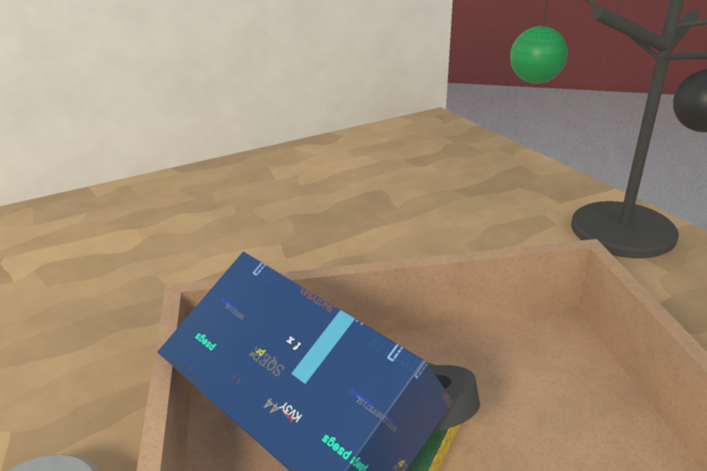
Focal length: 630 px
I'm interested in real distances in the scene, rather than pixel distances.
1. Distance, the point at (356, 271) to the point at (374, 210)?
26.6 centimeters
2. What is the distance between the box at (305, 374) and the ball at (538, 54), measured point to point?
51.5 centimeters
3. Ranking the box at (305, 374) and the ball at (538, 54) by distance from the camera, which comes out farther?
the ball
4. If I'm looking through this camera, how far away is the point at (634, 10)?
310.5 centimeters
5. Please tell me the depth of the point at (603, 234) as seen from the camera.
72.5 centimeters
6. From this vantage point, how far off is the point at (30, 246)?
74.9 centimeters
